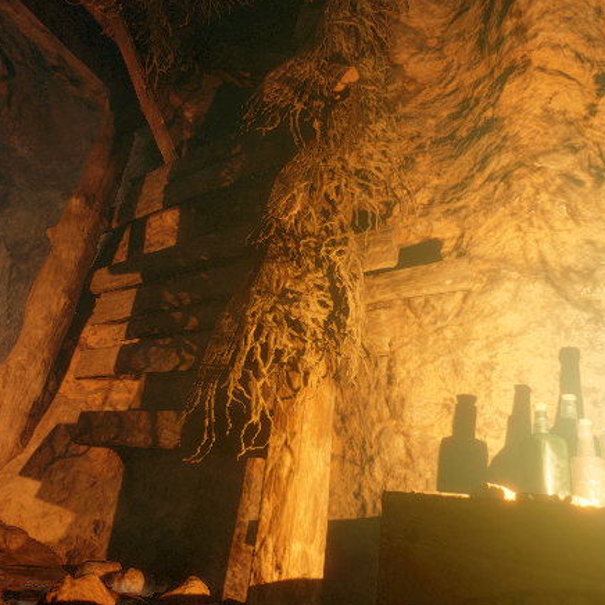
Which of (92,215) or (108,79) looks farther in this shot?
(108,79)

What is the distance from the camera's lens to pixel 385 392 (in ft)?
8.10

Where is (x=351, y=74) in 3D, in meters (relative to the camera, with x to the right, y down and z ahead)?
(0.25, -1.19, 2.57)

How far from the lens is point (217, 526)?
104 inches

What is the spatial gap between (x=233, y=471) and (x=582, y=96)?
278 cm

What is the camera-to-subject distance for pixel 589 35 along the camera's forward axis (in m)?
2.49

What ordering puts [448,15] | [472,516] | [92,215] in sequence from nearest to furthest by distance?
[472,516]
[448,15]
[92,215]

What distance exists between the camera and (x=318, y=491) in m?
1.82

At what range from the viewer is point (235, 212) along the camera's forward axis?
3.68 metres

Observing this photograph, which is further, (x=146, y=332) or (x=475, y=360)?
(x=146, y=332)

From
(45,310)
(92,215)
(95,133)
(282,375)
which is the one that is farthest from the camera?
(95,133)

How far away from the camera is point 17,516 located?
2.67 meters

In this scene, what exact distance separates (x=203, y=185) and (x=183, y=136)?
943mm

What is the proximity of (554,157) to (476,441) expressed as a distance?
4.66ft

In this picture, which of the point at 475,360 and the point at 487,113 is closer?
the point at 475,360

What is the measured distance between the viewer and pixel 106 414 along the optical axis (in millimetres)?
2995

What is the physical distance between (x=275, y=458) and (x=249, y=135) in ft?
8.67

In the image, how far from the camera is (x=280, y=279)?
218 centimetres

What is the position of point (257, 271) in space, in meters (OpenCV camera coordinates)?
(-0.24, -0.15, 2.29)

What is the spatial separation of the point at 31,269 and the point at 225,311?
426 cm

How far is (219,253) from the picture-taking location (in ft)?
10.3

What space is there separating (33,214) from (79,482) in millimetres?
4151

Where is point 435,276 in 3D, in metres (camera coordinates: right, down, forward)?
(0.63, -0.11, 2.22)
